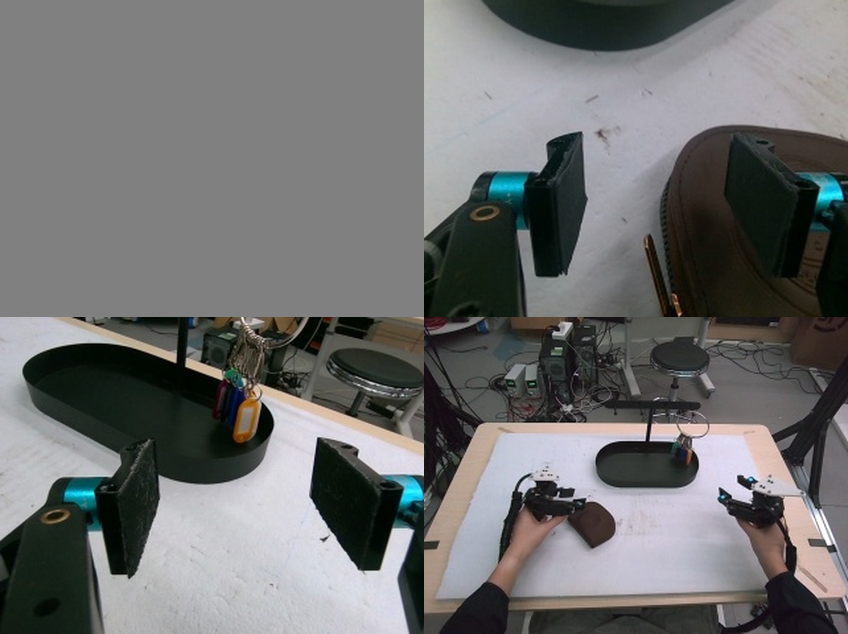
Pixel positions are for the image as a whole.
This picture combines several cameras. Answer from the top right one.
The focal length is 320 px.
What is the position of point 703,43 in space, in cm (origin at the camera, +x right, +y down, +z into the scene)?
(4.5, -7.6, 20.8)

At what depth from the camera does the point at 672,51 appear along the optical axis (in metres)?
0.197

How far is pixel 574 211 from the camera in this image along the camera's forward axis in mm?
90

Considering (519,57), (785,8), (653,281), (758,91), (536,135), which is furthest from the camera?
(785,8)

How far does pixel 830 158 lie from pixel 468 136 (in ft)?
0.503

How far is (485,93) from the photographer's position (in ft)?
0.486

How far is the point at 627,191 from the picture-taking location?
137mm

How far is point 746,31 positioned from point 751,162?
17.7cm

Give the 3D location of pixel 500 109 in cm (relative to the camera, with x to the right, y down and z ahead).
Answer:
(-6.4, -2.3, 14.5)

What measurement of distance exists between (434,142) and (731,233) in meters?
0.121

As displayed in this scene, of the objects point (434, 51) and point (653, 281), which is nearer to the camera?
point (653, 281)

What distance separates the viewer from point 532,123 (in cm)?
14.5

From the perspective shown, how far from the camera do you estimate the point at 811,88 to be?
0.208 metres

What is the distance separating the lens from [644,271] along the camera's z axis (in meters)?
0.120

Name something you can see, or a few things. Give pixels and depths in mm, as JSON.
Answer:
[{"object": "brown zip pouch", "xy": [728, 270], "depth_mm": 88}]

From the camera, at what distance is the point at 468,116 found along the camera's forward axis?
0.139m

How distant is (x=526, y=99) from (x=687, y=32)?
12.0 cm

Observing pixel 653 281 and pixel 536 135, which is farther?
pixel 536 135
